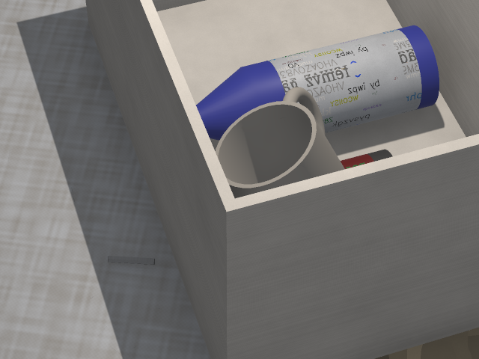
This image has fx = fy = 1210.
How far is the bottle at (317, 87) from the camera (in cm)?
94.4
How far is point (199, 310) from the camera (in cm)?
83.9
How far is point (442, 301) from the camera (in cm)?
81.2
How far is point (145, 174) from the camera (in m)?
0.933
